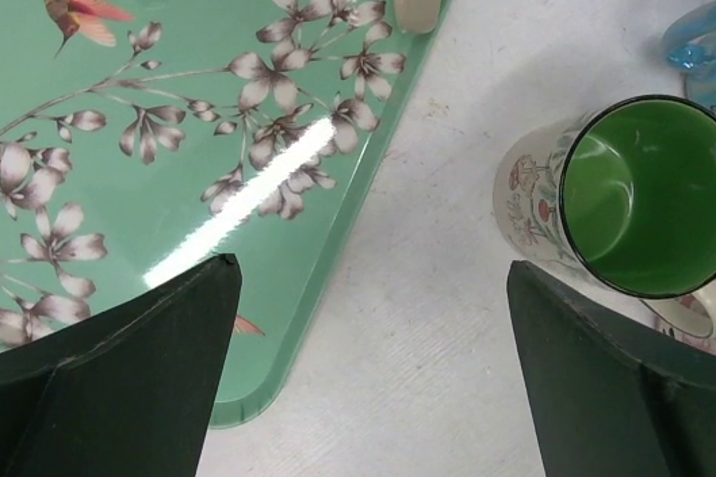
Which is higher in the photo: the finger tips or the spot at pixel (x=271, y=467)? the finger tips
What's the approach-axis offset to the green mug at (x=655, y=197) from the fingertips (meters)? about 0.139 m
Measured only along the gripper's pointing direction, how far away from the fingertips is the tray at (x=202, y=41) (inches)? about 8.4 in
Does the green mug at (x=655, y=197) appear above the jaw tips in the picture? yes
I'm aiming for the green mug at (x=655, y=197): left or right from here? right
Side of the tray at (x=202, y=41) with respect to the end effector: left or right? left
